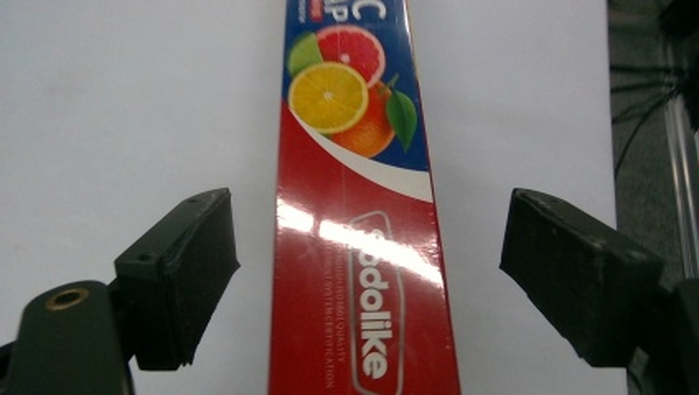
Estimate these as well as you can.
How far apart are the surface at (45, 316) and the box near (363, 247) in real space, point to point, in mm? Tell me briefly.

The Euclidean distance from the surface at (45, 316) to the box near (363, 247) measures 76 millimeters.

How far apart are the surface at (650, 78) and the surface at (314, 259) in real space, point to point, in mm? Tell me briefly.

The Euclidean distance from the surface at (650, 78) to the surface at (314, 259) measures 1332 millimeters.

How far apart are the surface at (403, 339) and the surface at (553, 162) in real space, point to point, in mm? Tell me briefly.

The Euclidean distance from the surface at (403, 339) to the surface at (553, 162) measures 132 millimeters.

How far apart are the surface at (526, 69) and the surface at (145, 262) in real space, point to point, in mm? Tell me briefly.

The Euclidean distance from the surface at (526, 69) to the surface at (145, 262) measures 212 millimeters.

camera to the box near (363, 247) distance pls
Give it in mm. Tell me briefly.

Looking through the camera, the box near (363, 247) is about 111 millimeters away.

